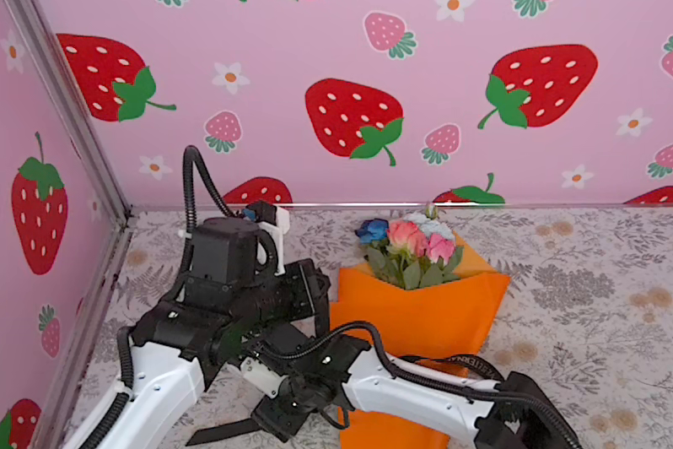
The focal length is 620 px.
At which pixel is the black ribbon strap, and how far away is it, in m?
(252, 427), 0.947 m
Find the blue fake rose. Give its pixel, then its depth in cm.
(372, 230), 113.9 cm
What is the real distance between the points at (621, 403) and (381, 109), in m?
0.65
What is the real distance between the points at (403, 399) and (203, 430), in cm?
43.0
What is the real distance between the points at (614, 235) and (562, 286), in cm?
18.4
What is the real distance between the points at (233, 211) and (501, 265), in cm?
59.9
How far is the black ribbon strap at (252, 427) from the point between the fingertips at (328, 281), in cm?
29.6
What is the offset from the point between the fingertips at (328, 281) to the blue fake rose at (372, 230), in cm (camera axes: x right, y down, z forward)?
5.2, -8.6, 33.1
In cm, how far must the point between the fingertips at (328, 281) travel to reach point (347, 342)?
10.0
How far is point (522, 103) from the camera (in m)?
1.10
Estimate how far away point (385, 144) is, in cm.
117.8
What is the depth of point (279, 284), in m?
0.70
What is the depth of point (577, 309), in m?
1.09
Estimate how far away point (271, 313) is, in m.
0.68
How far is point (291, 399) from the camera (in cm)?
83.0
